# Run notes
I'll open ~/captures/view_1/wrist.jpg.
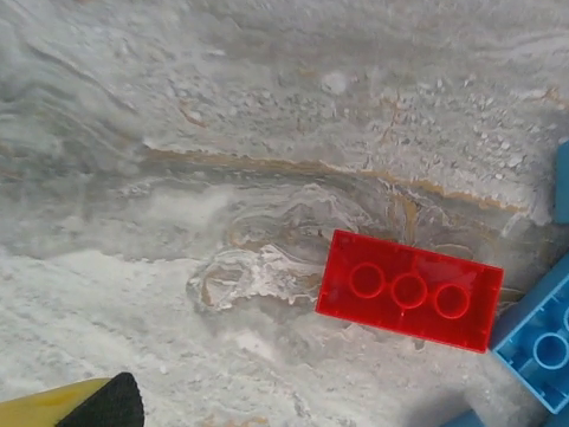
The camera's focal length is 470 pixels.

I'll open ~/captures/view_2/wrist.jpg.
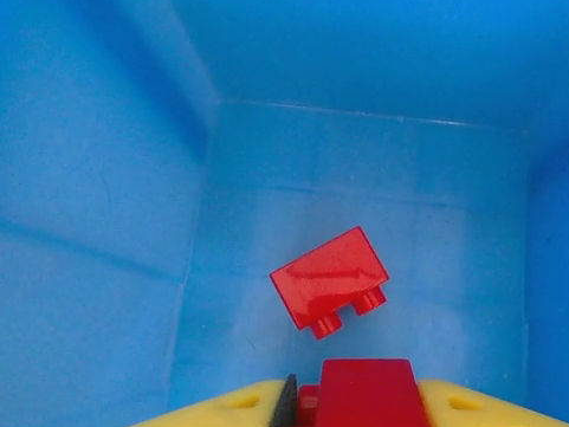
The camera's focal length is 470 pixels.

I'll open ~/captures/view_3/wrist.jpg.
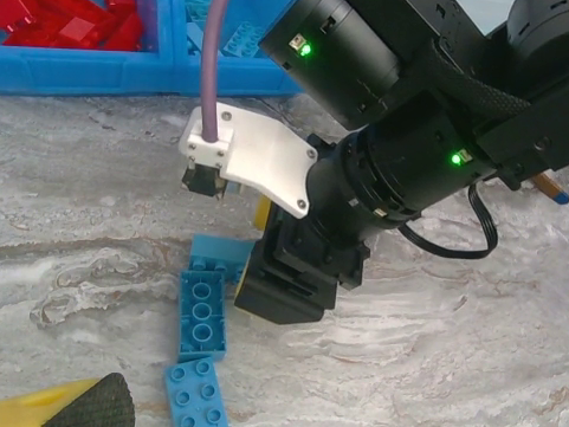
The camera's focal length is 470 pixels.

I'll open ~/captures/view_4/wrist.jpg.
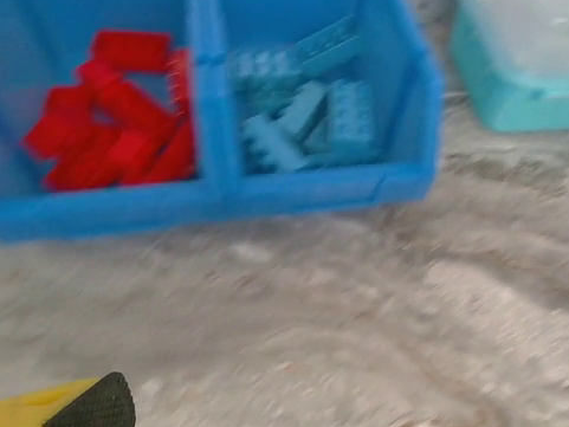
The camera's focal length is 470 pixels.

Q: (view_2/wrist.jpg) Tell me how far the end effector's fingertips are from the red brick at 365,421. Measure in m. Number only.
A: 0.022
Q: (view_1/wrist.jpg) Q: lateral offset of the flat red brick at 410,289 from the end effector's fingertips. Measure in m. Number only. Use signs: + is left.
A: -0.022
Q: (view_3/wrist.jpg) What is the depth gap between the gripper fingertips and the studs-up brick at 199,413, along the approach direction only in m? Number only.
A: 0.145
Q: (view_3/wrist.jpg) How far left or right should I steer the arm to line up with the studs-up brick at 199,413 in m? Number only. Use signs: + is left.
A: 0.097
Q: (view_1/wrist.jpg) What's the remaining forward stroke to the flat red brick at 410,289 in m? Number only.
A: 0.079
